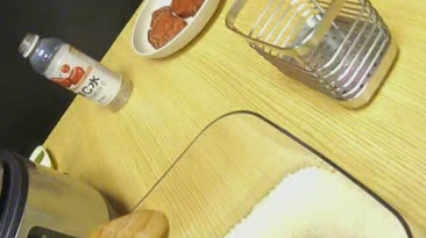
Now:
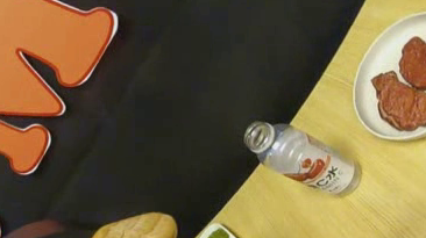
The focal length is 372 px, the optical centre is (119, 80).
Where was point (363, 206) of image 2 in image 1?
[128, 117]
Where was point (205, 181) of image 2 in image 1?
[30, 104]
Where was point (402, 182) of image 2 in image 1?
[154, 94]
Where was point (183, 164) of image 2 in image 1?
[8, 90]
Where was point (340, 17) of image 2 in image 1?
out of view
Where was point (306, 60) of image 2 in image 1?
[117, 6]
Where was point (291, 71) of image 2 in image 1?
[102, 14]
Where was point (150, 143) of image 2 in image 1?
out of view
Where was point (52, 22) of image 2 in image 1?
out of view
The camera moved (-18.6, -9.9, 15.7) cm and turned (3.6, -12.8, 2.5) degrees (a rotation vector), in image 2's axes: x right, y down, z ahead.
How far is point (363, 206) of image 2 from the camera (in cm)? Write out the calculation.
Match in image 1: (128, 117)
Lens distortion: too large to triangulate
Depth by eye ≈ 39.8 cm
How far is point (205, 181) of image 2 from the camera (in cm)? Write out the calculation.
Match in image 1: (30, 104)
Lens distortion: too large to triangulate
Depth by eye ≈ 71.4 cm
